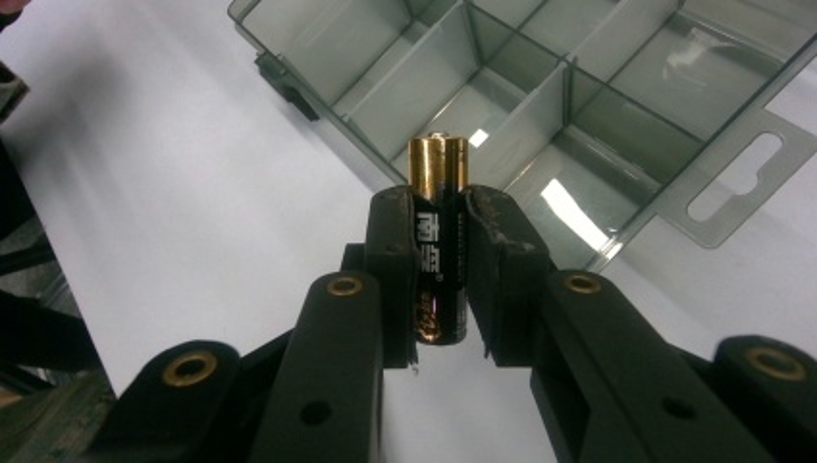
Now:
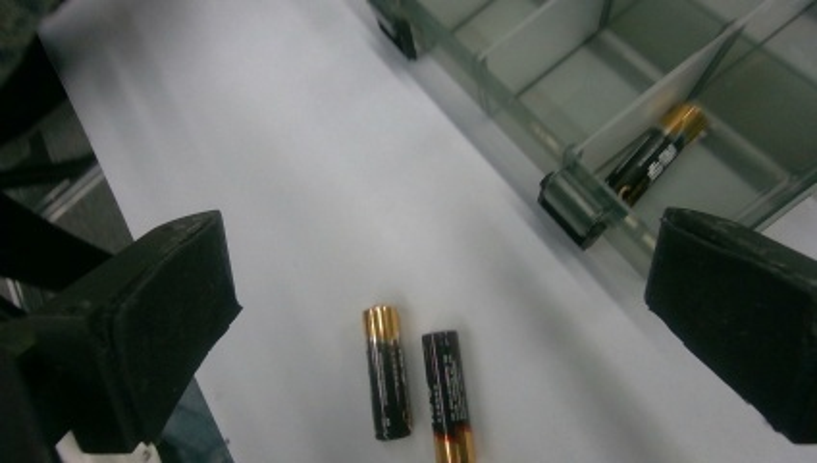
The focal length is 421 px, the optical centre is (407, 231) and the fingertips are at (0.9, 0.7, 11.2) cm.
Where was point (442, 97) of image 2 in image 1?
[343, 151]
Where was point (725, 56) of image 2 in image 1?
[573, 85]
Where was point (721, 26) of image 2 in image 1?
[557, 59]
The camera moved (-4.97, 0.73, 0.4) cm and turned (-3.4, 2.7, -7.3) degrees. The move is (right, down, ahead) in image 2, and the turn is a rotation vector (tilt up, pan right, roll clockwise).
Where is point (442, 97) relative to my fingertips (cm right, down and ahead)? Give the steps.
In image 1: (343, 151)
Lens distortion: small
Corrected for the turn = (343, 151) rotated by (3.4, -2.7, 7.3) degrees = (334, 115)
Disparity in x = 334 - 442 = -108 px
Pixels from centre = 334 - 407 = -73 px
Depth = (focal length * move right - pixels from centre * move ahead) / disparity = (421 * (-4.97) - (-73) * 0.4) / (-108) = (-2092.37 - (-29.2)) / (-108) = -2063.17 / (-108) = 19.1 cm
Right of the camera = (x - centre x) * depth / focal length = (442 - 407) * 19.1 / 421 = 1.6 cm
Down from the camera = (y - centre y) * depth / focal length = (97 - 231) * 19.1 / 421 = -6.1 cm
From the fingertips = (right, down, depth) - fingertips = (1.6, -6.1, 19.1) - (0.9, 0.7, 11.2) = (0.7, -6.8, 7.9) cm
Between the fingers? no
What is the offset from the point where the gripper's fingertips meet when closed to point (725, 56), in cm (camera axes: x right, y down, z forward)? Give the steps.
In image 1: (573, 85)
Lens distortion: small
Corrected for the turn = (573, 85) rotated by (3.4, -2.7, 7.3) degrees = (572, 81)
Disparity in x = 572 - 725 = -153 px
Pixels from centre = 572 - 407 = 165 px
Depth = (focal length * move right - pixels from centre * move ahead) / disparity = (421 * (-4.97) - 165 * 0.4) / (-153) = (-2092.37 - 66) / (-153) = -2158.37 / (-153) = 14.1 cm
Right of the camera: about 10.8 cm
Down from the camera: about -5.9 cm
From the fingertips = (right, down, depth) - fingertips = (10.8, -5.9, 14.1) - (0.9, 0.7, 11.2) = (9.9, -6.6, 2.9) cm
Between the fingers? no
